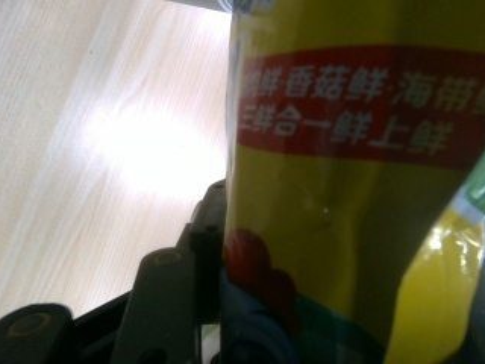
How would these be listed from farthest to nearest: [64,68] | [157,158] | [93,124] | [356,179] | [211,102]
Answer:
[211,102], [157,158], [93,124], [64,68], [356,179]

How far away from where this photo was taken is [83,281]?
0.937ft

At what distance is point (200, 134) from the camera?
1.388 ft

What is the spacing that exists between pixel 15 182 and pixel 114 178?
3.54 inches

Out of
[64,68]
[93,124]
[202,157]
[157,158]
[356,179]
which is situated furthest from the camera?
[202,157]

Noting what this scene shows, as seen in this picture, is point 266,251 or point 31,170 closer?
point 266,251

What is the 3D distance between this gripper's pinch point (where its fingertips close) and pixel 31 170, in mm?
163

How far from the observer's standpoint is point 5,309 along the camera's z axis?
215 millimetres

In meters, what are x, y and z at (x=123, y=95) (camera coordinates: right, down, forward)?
(-0.090, -0.065, 0.255)

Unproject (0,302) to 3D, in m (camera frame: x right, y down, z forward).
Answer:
(-0.147, 0.073, 0.209)

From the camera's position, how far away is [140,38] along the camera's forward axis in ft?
0.824

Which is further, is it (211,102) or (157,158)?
(211,102)

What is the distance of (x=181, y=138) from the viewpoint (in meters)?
0.373

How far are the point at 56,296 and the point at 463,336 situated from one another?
0.278 metres

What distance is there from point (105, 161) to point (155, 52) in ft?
0.323

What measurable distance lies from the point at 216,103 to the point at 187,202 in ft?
0.459

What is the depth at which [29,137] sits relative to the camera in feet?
0.621

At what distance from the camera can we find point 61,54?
0.191 metres

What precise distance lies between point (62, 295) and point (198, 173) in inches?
9.26

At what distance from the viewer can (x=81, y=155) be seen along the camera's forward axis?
9.17 inches

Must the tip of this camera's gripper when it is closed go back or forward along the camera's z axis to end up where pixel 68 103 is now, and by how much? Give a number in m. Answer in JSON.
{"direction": "forward", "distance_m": 0.096}

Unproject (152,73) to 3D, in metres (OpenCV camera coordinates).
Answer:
(-0.075, -0.091, 0.281)

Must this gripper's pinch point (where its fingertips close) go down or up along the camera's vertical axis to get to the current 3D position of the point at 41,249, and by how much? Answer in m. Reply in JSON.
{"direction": "down", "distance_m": 0.038}

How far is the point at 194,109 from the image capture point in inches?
15.06

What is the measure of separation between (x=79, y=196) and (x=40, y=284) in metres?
0.065

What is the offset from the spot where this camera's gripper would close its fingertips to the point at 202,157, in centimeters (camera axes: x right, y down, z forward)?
(-7.0, -4.1, 34.8)

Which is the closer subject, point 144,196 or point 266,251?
point 266,251
